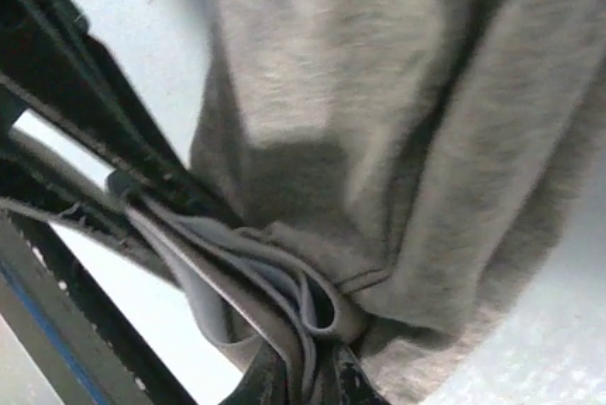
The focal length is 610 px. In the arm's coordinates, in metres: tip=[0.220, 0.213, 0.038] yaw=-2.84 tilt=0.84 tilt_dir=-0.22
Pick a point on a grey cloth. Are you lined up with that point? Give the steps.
Grey cloth: at (423, 92)
Spot straight below the gripper: (382, 307)
Error right in the image ≈ 0.025 m
Error up in the image ≈ 0.066 m
Image right, in the arm's axes = (cos(yaw), sin(yaw)) = (cos(-2.84), sin(-2.84)) = (-0.955, -0.297)
Image up, in the arm's axes = (-sin(yaw), cos(yaw)) = (0.297, -0.955)
Move = error right · image right + error up · image up = 0.025 · (-0.955, -0.297) + 0.066 · (0.297, -0.955) = (-0.004, -0.070) m
New position = tip + move = (0.220, 0.213) + (-0.004, -0.070) = (0.216, 0.143) m
Length of the move = √((-0.004)² + (-0.070)²) = 0.070 m
Lined up (within 0.02 m)? 0.070 ≥ 0.02, so no
